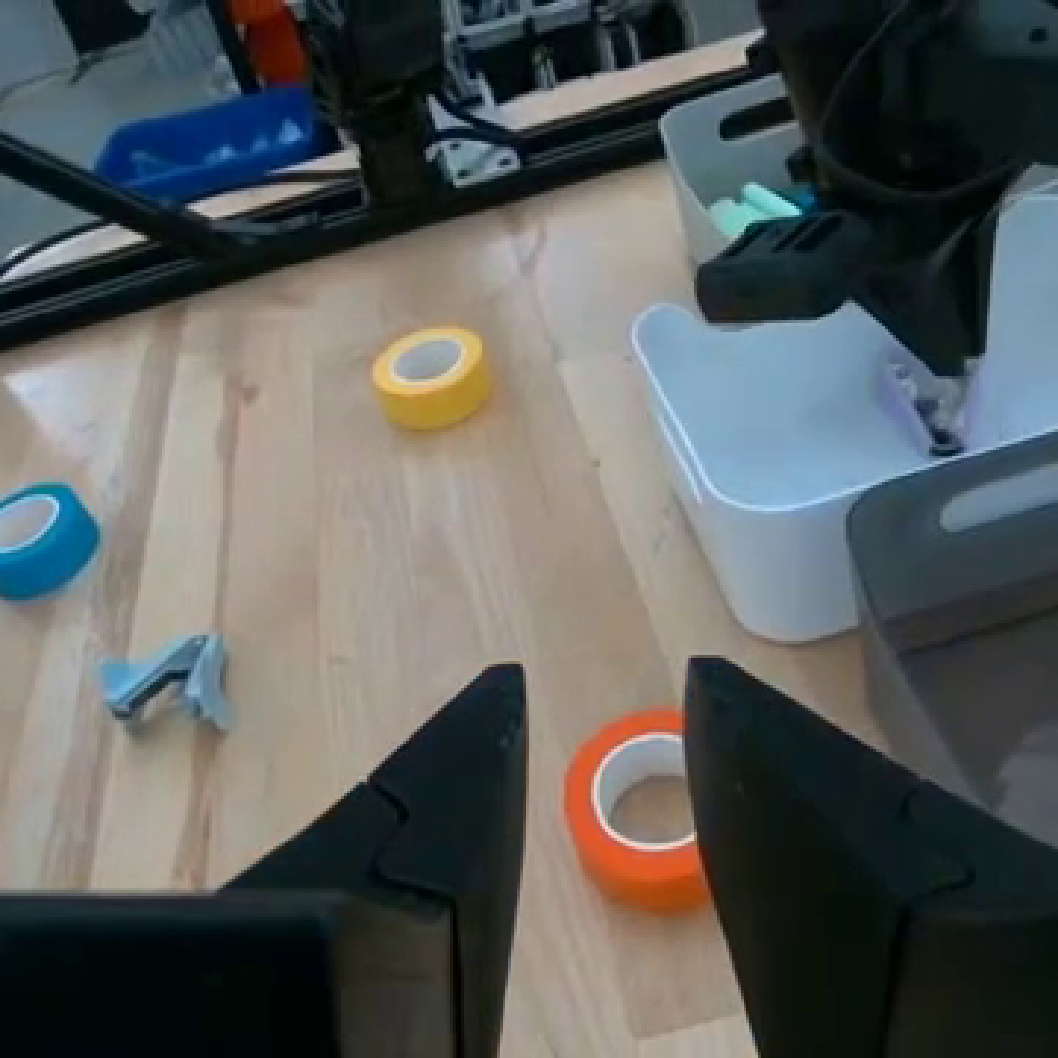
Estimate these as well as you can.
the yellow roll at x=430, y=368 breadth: 6.2 centimeters
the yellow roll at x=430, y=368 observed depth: 51.7 centimeters
